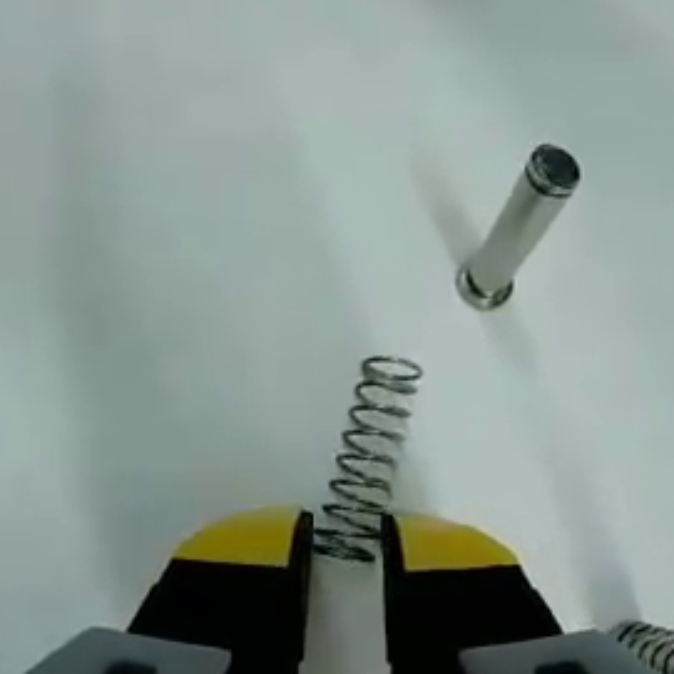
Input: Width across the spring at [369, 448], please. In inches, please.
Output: 0.6in.
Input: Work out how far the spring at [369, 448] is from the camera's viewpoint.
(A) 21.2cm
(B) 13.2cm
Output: (B) 13.2cm
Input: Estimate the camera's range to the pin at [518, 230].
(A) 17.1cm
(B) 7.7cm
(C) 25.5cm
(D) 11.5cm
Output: (D) 11.5cm
